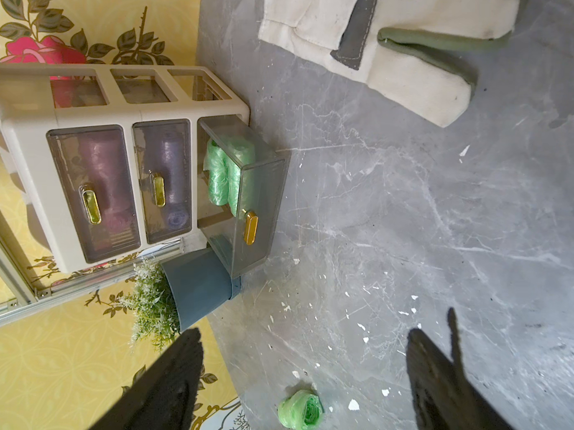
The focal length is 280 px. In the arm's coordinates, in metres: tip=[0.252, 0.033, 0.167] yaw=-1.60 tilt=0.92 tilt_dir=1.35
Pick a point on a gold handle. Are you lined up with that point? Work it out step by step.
Gold handle: pixel (250, 233)
Spot straight below the gripper: (491, 216)
Error right in the picture ~ -0.243 m
Error up in the picture ~ -0.095 m
Picture right, in the arm's axes = (cos(yaw), sin(yaw)) = (cos(-1.60), sin(-1.60)) = (-0.029, -1.000)
Picture up, in the arm's axes = (-sin(yaw), cos(yaw)) = (1.000, -0.029)
Move = error right * picture right + error up * picture up = -0.243 * (-0.029, -1.000) + (-0.095) * (1.000, -0.029) = (-0.088, 0.246) m
Goal = tip + move = (0.252, 0.033) + (-0.088, 0.246) = (0.164, 0.279) m
Length of the move = sqrt((-0.088)**2 + 0.246**2) = 0.261 m
Lined up (within 0.02 m)? 0.261 >= 0.02, so no
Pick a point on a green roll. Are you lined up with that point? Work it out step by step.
Green roll: pixel (300, 411)
Spot straight below the gripper: (491, 216)
Error right in the picture ~ -0.172 m
Error up in the picture ~ -0.342 m
Picture right, in the arm's axes = (cos(yaw), sin(yaw)) = (cos(-1.60), sin(-1.60)) = (-0.029, -1.000)
Picture up, in the arm's axes = (-sin(yaw), cos(yaw)) = (1.000, -0.029)
Move = error right * picture right + error up * picture up = -0.172 * (-0.029, -1.000) + (-0.342) * (1.000, -0.029) = (-0.337, 0.182) m
Goal = tip + move = (0.252, 0.033) + (-0.337, 0.182) = (-0.085, 0.215) m
Length of the move = sqrt((-0.337)**2 + 0.182**2) = 0.383 m
Lined up (within 0.02 m)? 0.383 >= 0.02, so no
